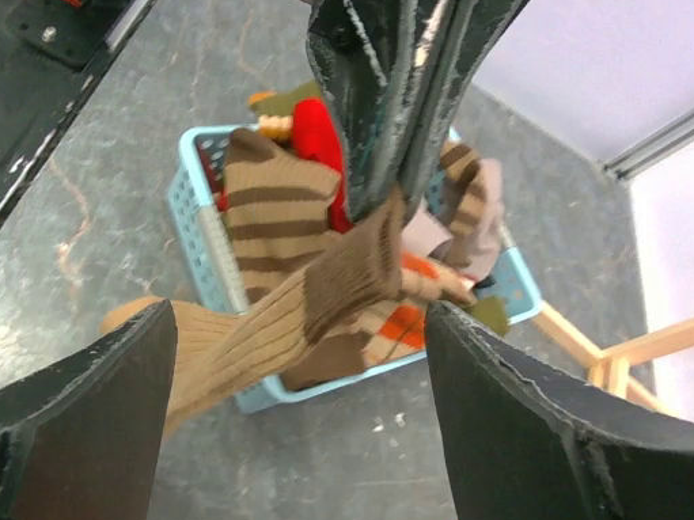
**Question:** How much further along its pointing direction must the tool tip go to reach the level of the blue basket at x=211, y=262 in millimetres? A rough figure will do. Number only.
**Answer:** 162

**Question:** sideways move needed to align with the blue basket in millimetres? A rough figure will do.
**Answer:** left by 63

